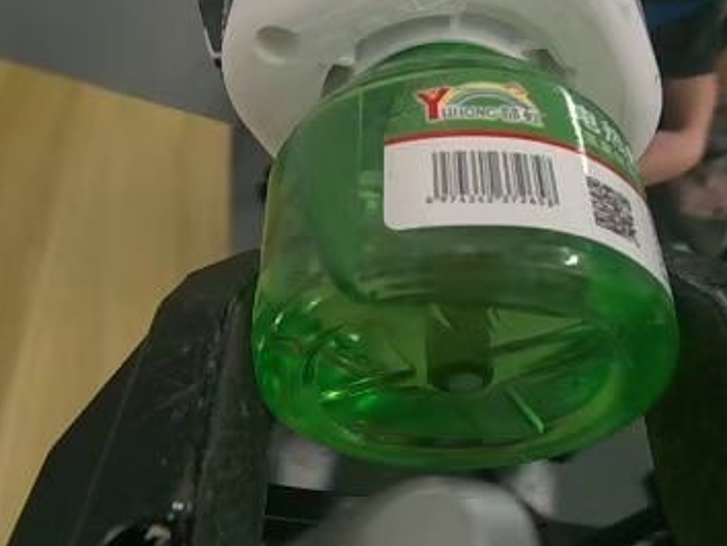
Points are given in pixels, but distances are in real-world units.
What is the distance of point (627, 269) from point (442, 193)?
1.7cm

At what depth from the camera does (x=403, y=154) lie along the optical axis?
7.2 centimetres

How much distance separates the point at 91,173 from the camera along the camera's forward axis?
492 millimetres

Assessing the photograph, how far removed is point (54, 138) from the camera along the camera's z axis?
0.497 m

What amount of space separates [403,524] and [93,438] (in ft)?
1.197

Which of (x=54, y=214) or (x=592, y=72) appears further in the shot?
(x=54, y=214)

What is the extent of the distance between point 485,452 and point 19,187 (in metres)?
0.431

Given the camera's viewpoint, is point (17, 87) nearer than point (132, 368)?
No

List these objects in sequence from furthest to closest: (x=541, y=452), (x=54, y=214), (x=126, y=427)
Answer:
(x=54, y=214), (x=541, y=452), (x=126, y=427)

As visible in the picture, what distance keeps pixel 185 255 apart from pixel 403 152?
1.396ft

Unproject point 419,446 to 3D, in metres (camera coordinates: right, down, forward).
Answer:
(0.006, 0.018, 0.086)

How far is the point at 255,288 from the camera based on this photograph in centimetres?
8.0

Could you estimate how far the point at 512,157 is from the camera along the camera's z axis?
0.071 m

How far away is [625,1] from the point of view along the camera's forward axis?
92mm

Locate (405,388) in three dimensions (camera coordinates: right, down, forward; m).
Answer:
(0.004, 0.011, 0.079)

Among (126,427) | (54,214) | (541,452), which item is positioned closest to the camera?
(126,427)

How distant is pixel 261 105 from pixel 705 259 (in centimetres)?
5.6

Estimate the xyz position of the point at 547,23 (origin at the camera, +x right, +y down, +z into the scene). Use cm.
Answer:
(2.1, -2.9, 9.0)

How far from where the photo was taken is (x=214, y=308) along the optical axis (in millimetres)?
77

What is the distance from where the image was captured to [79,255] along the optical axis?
0.445 m

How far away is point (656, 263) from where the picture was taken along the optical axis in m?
0.074

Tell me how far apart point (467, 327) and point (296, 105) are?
0.144ft

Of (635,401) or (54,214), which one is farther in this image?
(54,214)
